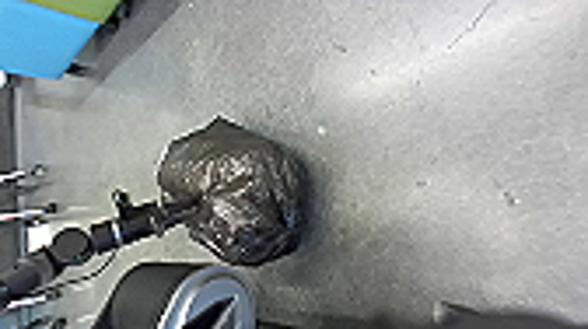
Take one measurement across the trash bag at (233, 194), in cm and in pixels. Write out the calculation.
True size ~ 23.3 cm
Opposite edges: (207, 247), (262, 138)
Size in the image = sqrt((262 - 207)**2 + (247 - 138)**2) = 122 px
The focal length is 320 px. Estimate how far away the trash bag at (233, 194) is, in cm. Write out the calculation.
Distance from the camera = focal length * true size / size in the image = 320 * 23.3 / 122 = 61.1 cm
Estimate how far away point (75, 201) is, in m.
1.686
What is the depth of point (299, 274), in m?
0.710
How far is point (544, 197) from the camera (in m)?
0.442
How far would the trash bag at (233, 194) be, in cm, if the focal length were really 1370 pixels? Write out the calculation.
Distance from the camera = focal length * true size / size in the image = 1370 * 23.3 / 122 = 261.6 cm
